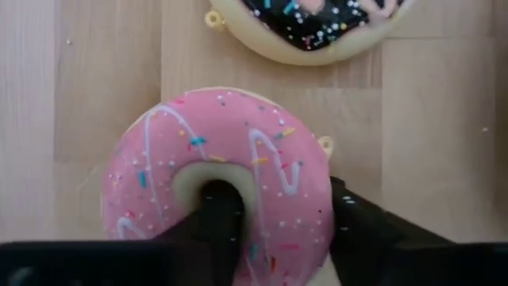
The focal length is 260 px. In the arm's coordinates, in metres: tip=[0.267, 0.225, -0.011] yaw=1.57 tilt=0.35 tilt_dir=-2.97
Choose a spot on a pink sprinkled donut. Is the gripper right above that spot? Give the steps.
Pink sprinkled donut: at (222, 159)
Where the gripper would land: (279, 187)
Error right in the picture ≈ -0.018 m
Error up in the picture ≈ 0.015 m
Picture right, in the arm's axes = (cos(yaw), sin(yaw)) = (cos(1.57), sin(1.57)) = (0.001, 1.000)
Picture up, in the arm's axes = (-sin(yaw), cos(yaw)) = (-1.000, 0.001)
Move = error right * picture right + error up * picture up = -0.018 * (0.001, 1.000) + 0.015 * (-1.000, 0.001) = (-0.015, -0.018) m
Target = tip + move = (0.267, 0.225) + (-0.015, -0.018) = (0.252, 0.207) m
Length of the move = sqrt((-0.015)^2 + (-0.018)^2) = 0.023 m
Lined up (within 0.02 m)? 0.023 >= 0.02, so no
